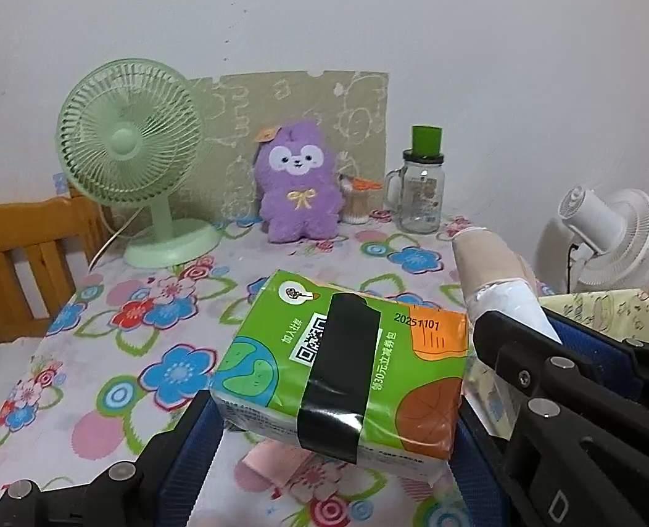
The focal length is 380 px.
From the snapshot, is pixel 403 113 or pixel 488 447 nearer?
pixel 488 447

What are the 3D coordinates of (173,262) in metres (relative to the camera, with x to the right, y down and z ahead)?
(-0.239, -0.004, 0.569)

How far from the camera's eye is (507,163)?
77.6cm

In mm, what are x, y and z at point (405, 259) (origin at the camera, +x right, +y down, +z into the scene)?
(123, -7, 571)

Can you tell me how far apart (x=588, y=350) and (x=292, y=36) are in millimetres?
690

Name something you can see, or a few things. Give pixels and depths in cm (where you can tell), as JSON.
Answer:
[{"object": "glass jar", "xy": [421, 194]}, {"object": "white fan", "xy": [615, 237], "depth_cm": 66.9}, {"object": "flowered tablecloth", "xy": [152, 323], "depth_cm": 42.8}, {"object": "green fan", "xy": [134, 138], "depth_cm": 43.1}, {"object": "green tissue pack", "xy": [263, 360], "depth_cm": 10.7}, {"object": "purple plush toy", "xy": [300, 188], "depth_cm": 61.2}]

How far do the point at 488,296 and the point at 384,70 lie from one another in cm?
65.4

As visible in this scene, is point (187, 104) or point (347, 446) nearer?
point (347, 446)

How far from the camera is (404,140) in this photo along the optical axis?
72.6 centimetres

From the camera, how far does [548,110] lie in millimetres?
728

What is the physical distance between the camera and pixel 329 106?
678mm

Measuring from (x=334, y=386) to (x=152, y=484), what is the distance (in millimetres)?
56

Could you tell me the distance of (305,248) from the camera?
60.9 centimetres

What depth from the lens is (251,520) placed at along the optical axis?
21.6 cm

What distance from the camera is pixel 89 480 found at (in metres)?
0.228

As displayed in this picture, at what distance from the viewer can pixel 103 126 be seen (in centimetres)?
41.5

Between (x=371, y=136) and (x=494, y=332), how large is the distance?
0.660 m

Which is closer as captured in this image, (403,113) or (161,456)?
(161,456)
